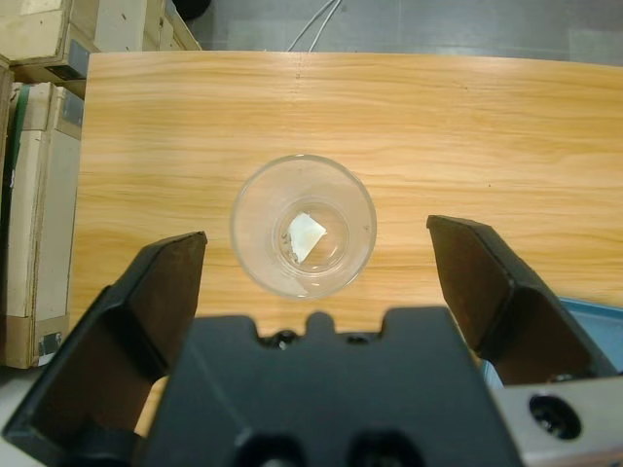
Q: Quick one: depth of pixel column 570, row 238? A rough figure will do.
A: Its depth is about 0.21 m.
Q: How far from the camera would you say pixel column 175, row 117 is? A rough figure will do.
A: Roughly 0.23 m from the viewpoint.
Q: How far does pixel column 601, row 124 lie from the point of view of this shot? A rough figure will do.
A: 0.21 m from the camera.
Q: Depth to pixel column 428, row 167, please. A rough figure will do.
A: 0.22 m from the camera.
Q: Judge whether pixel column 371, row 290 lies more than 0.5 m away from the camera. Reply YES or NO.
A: NO.
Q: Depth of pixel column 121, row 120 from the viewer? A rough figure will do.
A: It's about 0.23 m away.
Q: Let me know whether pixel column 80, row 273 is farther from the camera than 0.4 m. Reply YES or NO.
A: NO.
